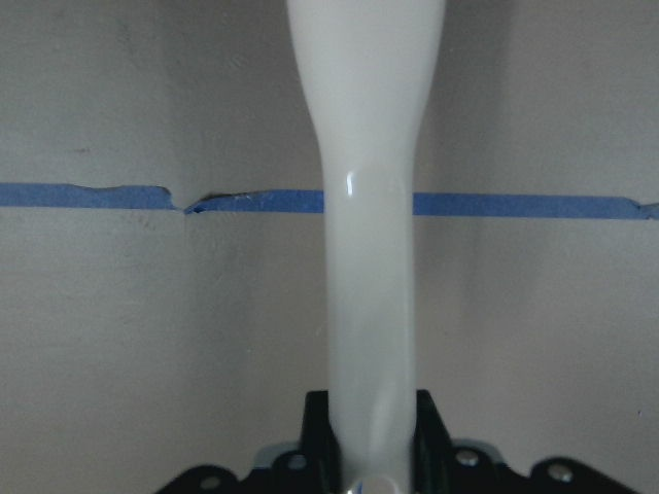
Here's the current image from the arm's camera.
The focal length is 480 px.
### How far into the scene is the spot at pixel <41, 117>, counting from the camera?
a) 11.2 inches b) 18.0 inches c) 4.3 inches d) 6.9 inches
d) 6.9 inches

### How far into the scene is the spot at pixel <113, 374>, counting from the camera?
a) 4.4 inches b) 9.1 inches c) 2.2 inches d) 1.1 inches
b) 9.1 inches

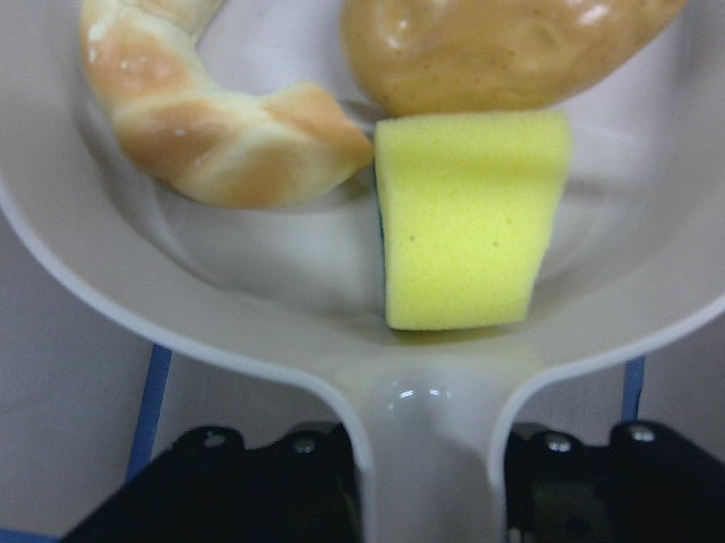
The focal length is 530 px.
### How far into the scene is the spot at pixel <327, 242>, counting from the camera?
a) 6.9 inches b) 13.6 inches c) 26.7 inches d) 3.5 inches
a) 6.9 inches

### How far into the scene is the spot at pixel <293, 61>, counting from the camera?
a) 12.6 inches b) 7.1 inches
b) 7.1 inches

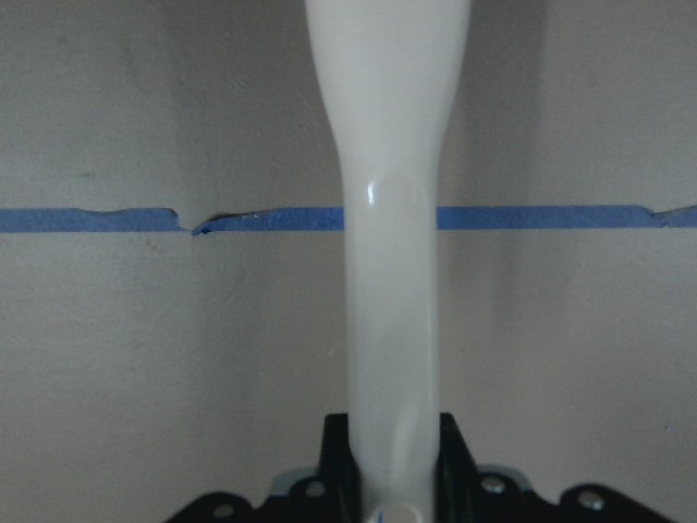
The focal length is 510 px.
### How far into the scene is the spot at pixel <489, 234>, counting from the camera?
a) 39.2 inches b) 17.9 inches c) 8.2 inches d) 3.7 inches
c) 8.2 inches

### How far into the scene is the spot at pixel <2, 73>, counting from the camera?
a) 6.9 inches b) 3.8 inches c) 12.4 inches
a) 6.9 inches

